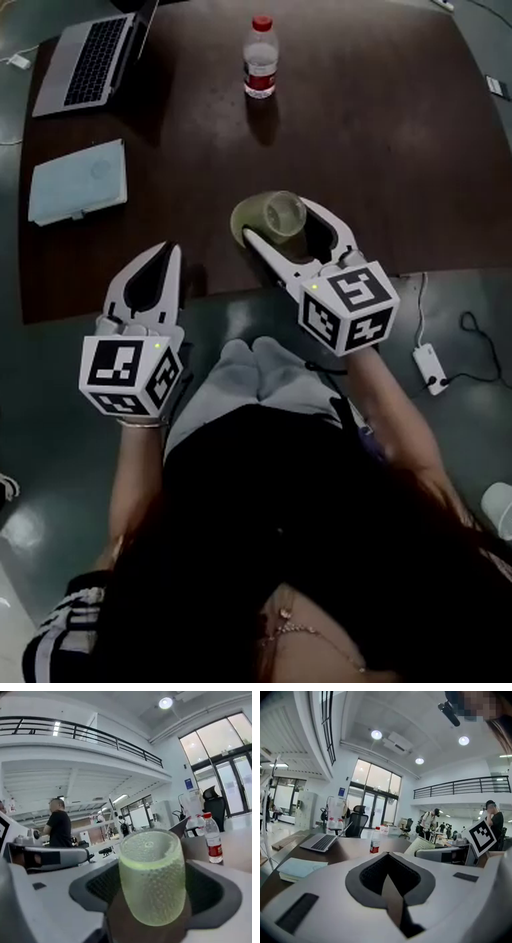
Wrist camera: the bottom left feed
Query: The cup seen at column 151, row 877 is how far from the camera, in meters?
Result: 0.063
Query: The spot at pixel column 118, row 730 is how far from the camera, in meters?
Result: 2.840
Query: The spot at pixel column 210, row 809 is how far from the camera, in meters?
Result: 0.977
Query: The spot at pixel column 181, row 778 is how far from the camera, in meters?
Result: 3.399
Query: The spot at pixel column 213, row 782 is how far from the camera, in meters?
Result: 2.589
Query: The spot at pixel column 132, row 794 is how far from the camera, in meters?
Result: 5.392
